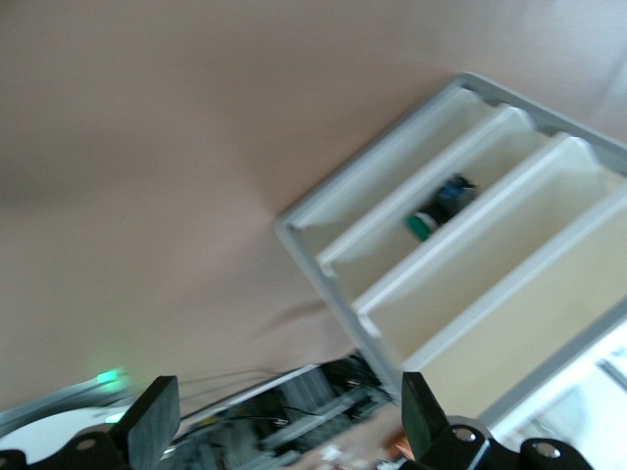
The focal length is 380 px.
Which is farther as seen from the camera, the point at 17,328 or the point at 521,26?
the point at 521,26

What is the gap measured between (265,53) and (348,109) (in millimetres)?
110

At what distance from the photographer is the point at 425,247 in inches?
13.34

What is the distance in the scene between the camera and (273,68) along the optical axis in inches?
12.68

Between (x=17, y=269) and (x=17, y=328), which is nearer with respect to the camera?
(x=17, y=269)

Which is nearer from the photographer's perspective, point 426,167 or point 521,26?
point 426,167

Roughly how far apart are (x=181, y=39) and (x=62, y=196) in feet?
0.516

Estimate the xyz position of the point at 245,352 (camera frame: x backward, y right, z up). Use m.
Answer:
(-0.607, -0.114, -0.180)

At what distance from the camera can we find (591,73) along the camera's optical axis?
56.8 cm

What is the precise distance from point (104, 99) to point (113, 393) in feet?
1.317

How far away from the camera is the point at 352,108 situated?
0.390m

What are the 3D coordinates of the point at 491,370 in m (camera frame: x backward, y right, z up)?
(-0.318, 0.147, -0.111)

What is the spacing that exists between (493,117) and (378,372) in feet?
0.888

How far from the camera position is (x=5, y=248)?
1.015 feet

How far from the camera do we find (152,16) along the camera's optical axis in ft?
0.841

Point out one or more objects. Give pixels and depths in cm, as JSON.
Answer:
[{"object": "button", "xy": [438, 206], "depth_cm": 40.3}]

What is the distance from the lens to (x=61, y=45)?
0.243m

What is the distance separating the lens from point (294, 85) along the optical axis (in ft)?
1.123
